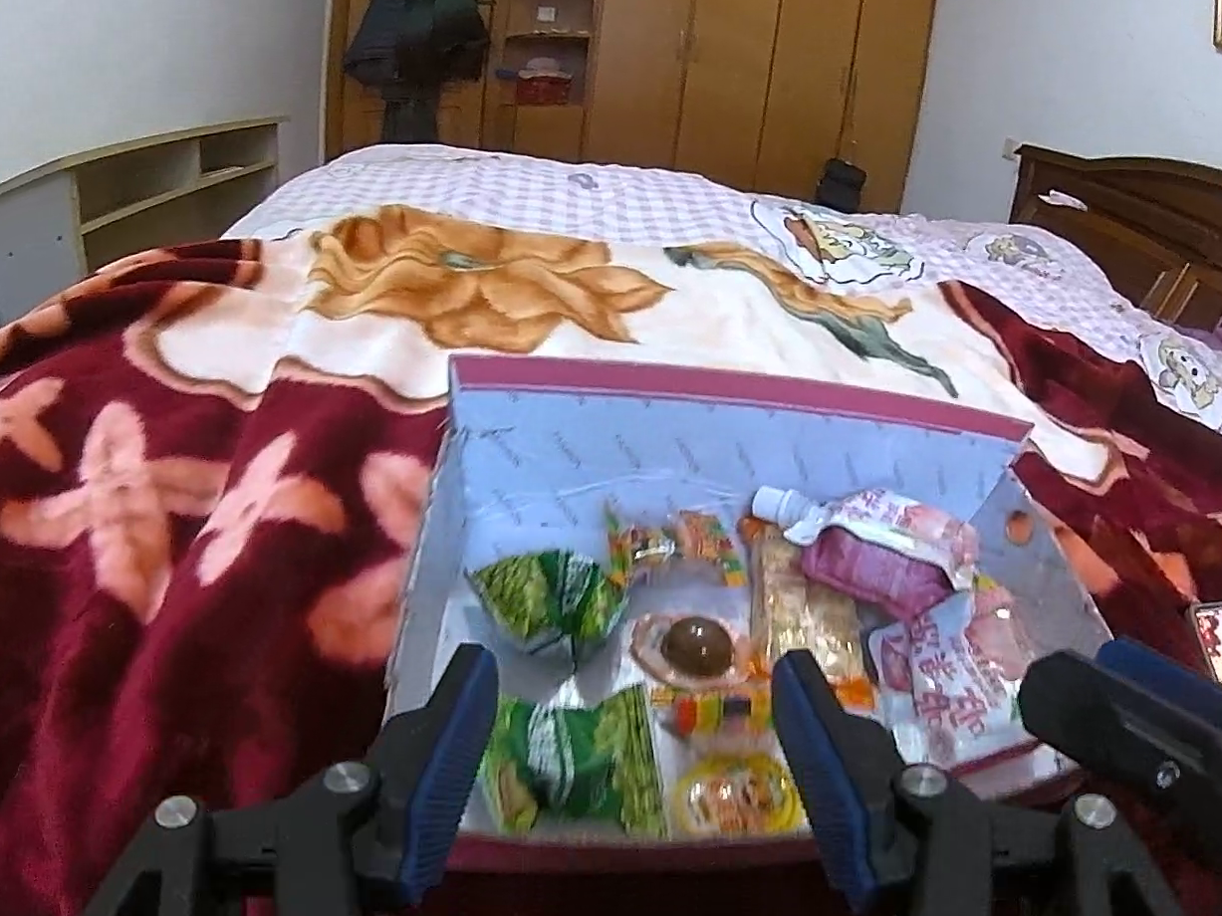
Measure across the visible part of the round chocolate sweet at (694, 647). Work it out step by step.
True span ≈ 2.9 cm
Edge pixels: (661, 647), (733, 647)
Span in pixels = 733 - 661 = 72 px
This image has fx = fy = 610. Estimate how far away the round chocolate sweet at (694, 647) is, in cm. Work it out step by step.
Depth = focal length * true span / span in pixels = 610 * 2.9 / 72 = 24.6 cm
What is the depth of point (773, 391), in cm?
24.5
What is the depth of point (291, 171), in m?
2.332
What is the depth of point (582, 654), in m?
0.223
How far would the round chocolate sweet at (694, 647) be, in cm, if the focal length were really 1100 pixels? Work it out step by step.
Depth = focal length * true span / span in pixels = 1100 * 2.9 / 72 = 44.3 cm
